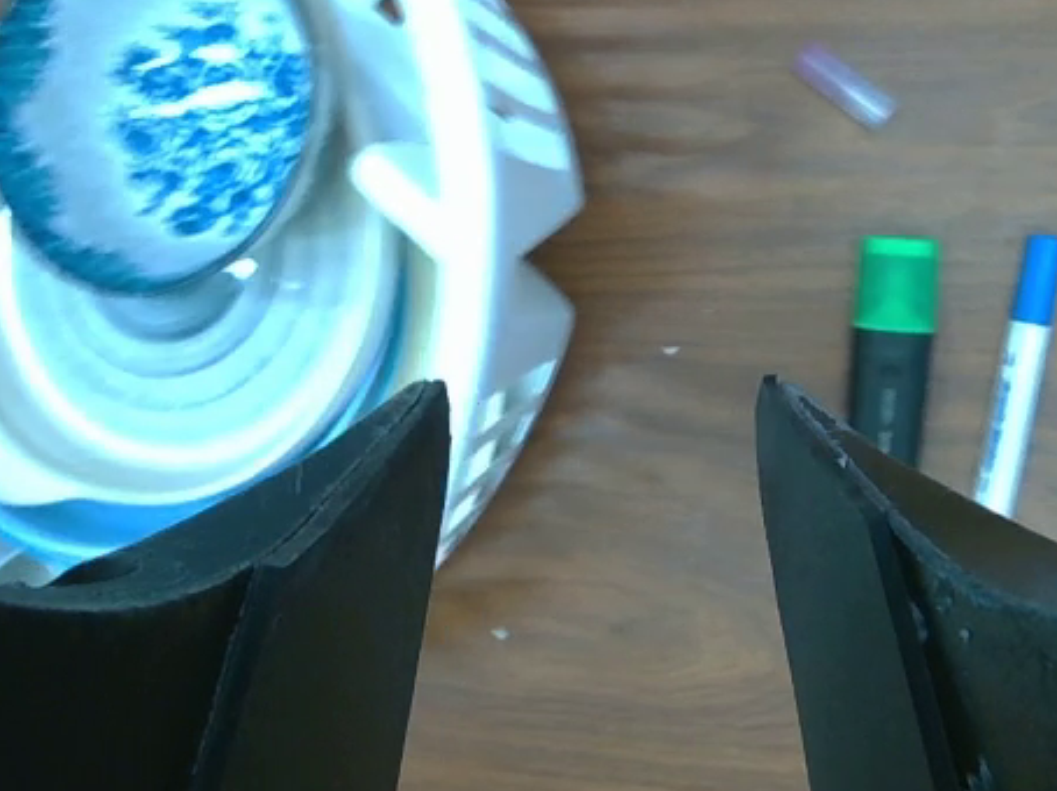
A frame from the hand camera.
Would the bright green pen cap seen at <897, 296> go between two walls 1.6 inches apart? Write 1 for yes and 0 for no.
1

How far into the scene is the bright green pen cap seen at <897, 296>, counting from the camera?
12.4 inches

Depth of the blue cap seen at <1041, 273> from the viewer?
12.1 inches

